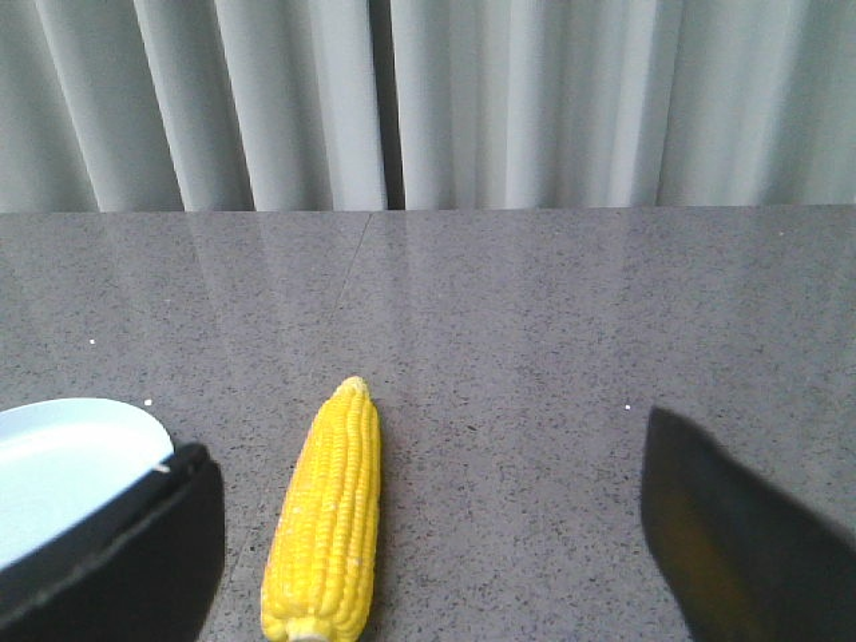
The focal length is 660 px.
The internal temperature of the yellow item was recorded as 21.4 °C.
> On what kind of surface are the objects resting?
A dark grey, speckled surface.
> which direction should the robot hand go, and how much, to face the corn seen at [324, 515] straight on
Move 5.3cm to the left and 13.7cm down.
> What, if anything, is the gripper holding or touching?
The gripper does not appear to be holding or touching anything.
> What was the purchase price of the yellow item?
The photo cannot show its price.
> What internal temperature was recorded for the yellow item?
The recorded internal temperature was 21.4 °C.
